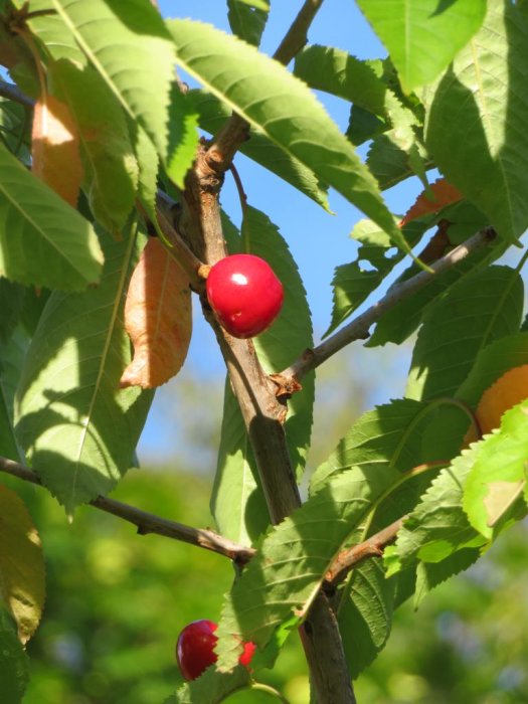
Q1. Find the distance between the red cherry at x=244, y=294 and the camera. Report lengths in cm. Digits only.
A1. 38.7

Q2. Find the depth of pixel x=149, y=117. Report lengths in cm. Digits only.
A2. 32.5

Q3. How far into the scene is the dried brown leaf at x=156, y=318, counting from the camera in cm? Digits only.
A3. 41.0

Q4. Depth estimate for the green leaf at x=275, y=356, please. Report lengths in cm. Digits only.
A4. 45.8

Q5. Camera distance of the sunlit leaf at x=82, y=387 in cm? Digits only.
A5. 43.7

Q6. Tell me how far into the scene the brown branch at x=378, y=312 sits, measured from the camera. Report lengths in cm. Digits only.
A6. 41.9

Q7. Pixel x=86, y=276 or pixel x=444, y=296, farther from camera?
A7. pixel x=444, y=296

